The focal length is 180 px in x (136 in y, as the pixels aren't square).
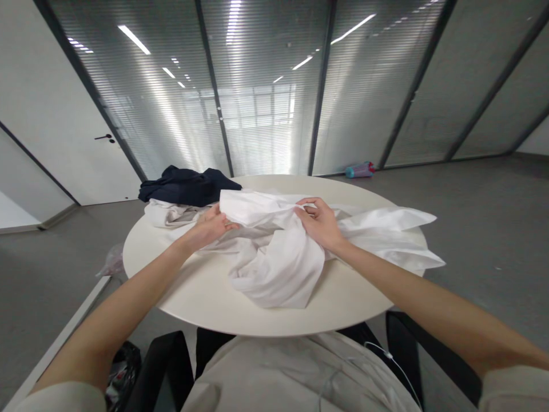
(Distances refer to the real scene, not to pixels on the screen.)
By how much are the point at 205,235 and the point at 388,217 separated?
1.360ft

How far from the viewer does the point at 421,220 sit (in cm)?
43.3

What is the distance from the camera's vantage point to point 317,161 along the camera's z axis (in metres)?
2.93

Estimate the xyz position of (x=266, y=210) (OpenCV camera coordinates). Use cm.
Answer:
(-1.9, 1.2, 36.3)

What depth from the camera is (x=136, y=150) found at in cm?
191.6

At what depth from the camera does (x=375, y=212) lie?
0.44 metres

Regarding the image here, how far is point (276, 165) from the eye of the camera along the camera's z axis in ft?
22.73

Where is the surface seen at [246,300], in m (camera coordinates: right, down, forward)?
(-0.047, 0.203, 0.290)

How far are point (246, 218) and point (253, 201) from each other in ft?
0.17

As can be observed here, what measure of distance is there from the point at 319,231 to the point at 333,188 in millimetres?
445

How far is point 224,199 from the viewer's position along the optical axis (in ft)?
1.18

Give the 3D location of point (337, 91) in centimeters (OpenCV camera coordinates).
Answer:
(102.2, -254.8, 326.0)

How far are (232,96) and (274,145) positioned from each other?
141.18 inches

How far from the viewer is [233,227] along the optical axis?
1.325ft

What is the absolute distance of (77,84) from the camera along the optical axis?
4.309 feet

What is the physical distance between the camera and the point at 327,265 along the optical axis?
1.226 ft

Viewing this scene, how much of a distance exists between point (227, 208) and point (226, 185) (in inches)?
11.70
